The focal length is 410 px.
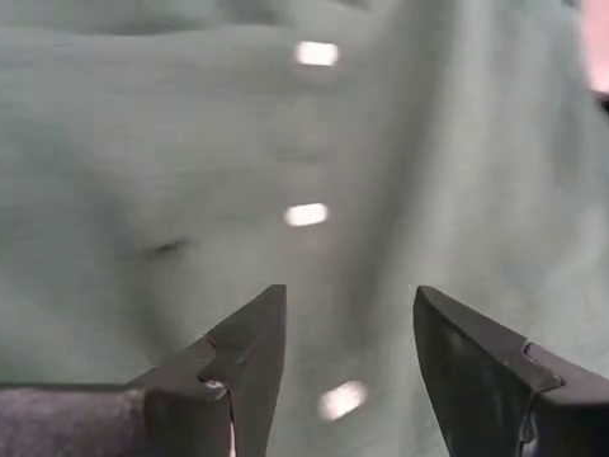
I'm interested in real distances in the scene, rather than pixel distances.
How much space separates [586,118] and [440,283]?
19.6 centimetres

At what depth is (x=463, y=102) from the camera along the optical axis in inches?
10.49

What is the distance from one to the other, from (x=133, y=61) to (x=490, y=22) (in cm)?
25.2

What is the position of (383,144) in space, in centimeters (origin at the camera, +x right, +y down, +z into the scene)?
(4.6, -4.9, 24.2)

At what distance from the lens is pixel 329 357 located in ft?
0.60

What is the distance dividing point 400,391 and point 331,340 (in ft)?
0.12

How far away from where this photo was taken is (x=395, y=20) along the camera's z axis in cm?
27.4

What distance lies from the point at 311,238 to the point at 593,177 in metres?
0.22

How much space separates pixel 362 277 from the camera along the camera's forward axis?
207 mm

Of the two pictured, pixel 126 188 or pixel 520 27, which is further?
pixel 520 27

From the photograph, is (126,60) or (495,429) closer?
(495,429)

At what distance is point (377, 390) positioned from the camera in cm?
18.0

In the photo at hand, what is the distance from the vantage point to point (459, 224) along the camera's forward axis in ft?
0.78

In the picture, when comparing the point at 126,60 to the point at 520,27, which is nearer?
the point at 126,60

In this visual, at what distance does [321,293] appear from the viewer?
7.84 inches

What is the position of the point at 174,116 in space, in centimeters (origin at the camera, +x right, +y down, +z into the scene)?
(-5.8, -5.0, 18.2)

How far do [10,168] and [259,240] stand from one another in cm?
10.5

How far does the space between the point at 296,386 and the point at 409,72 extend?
20.2 cm

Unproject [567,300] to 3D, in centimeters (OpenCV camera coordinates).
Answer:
(16.5, 4.5, 25.7)

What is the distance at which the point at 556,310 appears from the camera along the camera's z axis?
252 millimetres

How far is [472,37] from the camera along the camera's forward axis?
0.921 ft

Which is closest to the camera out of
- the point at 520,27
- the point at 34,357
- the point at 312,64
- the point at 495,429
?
the point at 495,429

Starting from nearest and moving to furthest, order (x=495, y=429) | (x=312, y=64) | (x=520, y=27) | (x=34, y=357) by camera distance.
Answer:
1. (x=495, y=429)
2. (x=34, y=357)
3. (x=312, y=64)
4. (x=520, y=27)
